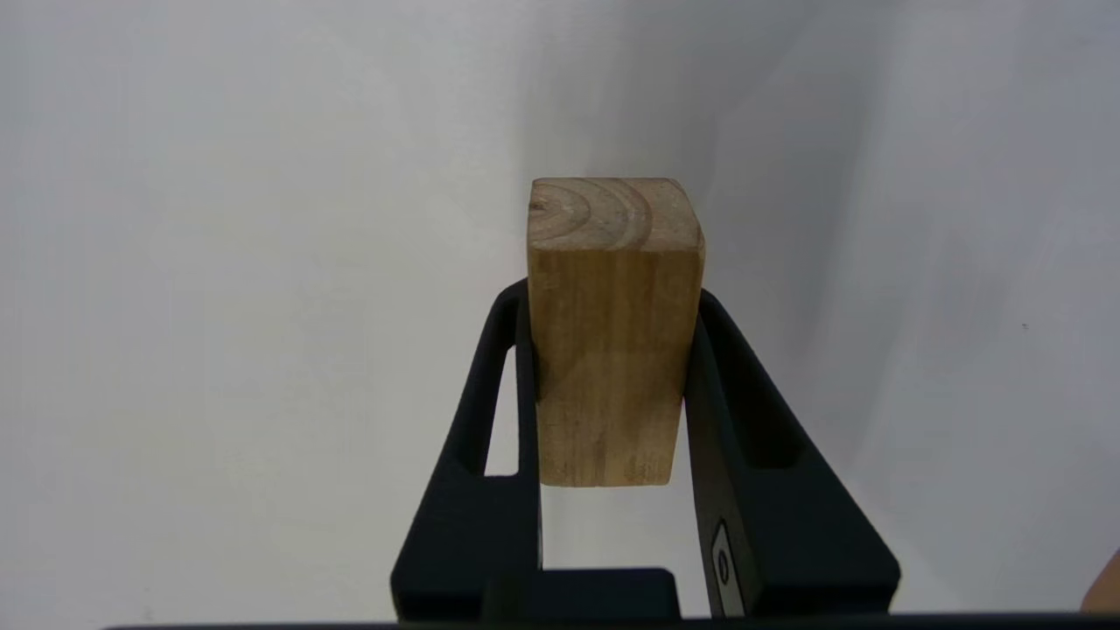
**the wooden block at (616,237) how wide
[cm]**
2.9 cm

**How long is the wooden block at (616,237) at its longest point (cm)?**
6.6 cm

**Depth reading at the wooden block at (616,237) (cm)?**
9.8 cm

